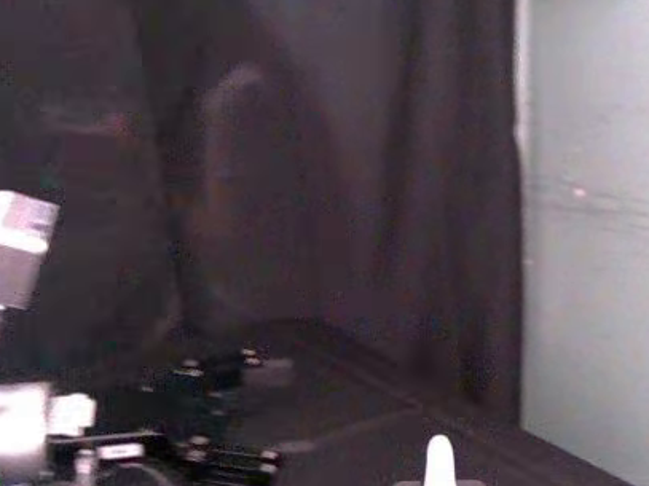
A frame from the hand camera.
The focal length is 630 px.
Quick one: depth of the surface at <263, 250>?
~35.7 in
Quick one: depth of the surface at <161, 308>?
~34.3 in
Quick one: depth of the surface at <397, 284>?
~37.3 in
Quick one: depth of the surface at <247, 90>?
~33.2 in
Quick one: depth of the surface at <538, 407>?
~37.7 in
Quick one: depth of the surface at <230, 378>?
~17.7 in
